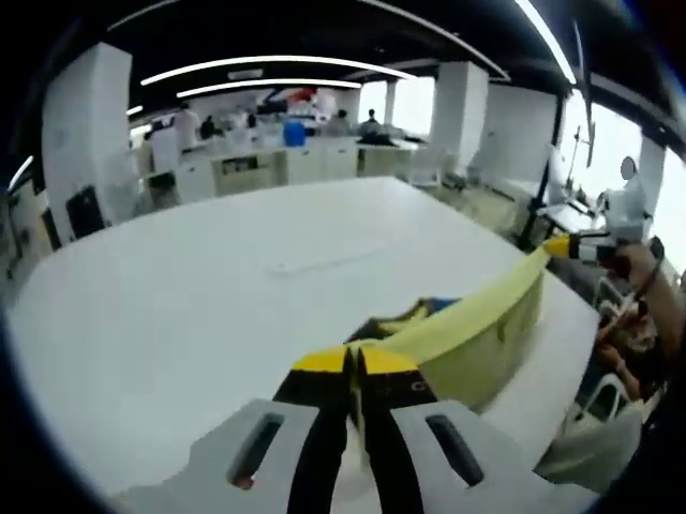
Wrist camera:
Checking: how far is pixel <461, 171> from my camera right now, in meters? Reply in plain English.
The camera is separated from pixel <461, 171> by 3.602 m.
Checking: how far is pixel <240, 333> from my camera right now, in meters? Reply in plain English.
The camera is separated from pixel <240, 333> by 0.330 m.
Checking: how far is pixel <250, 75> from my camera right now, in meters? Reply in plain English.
The camera is separated from pixel <250, 75> by 4.210 m.
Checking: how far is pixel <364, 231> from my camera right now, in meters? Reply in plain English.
The camera is separated from pixel <364, 231> by 0.649 m.
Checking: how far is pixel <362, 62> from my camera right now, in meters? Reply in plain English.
The camera is separated from pixel <362, 62> by 3.936 m.
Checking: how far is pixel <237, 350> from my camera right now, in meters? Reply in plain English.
The camera is separated from pixel <237, 350> by 0.302 m.
